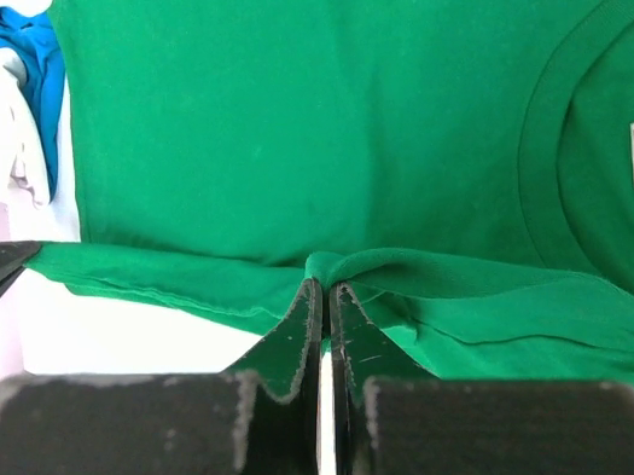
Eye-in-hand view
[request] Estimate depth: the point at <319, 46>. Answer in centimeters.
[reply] 32.8
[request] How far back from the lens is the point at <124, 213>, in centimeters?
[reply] 51.2
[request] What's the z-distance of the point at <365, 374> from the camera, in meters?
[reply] 0.075
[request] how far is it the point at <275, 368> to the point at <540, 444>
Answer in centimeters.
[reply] 5.4
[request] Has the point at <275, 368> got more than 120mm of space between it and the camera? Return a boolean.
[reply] false
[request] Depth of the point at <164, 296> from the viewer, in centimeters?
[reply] 44.8
